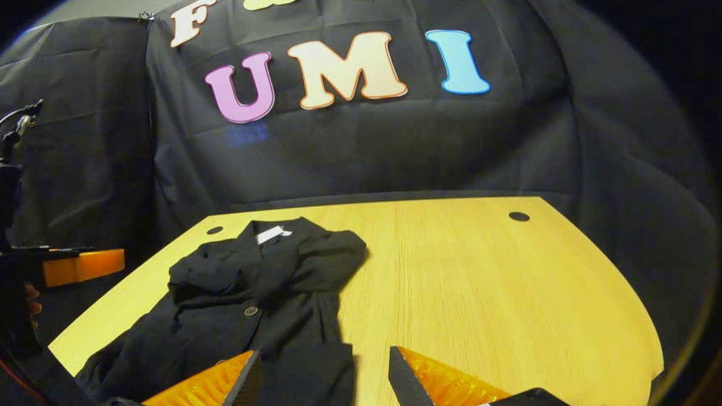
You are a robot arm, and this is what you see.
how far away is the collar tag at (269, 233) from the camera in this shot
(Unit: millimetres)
623 millimetres
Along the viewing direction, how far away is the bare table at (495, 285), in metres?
0.362 metres
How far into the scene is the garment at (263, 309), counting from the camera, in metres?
0.343 metres
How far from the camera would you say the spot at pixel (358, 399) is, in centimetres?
19.7 centimetres
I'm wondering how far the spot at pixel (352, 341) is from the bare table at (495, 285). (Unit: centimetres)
23.7 centimetres
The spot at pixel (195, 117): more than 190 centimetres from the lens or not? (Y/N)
N
